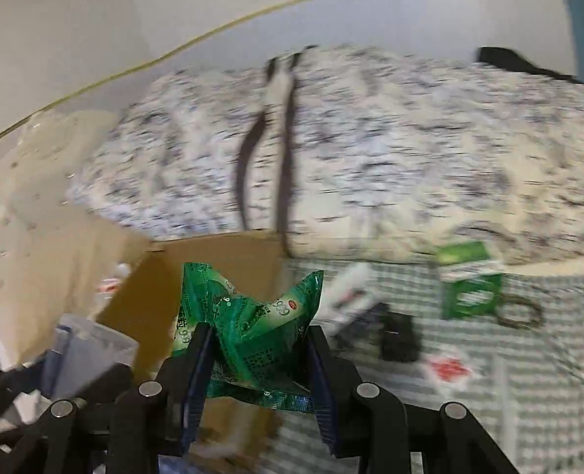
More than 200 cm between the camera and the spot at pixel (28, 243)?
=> No
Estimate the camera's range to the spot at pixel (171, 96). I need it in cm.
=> 80.8
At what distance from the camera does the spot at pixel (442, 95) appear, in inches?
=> 19.7
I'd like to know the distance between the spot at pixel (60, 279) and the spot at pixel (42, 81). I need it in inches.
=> 43.8
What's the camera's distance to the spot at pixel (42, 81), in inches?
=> 35.9
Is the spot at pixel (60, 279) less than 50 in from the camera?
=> Yes
